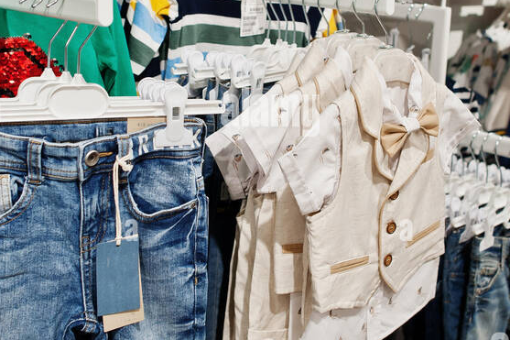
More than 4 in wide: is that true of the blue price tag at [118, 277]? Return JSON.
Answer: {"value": false}
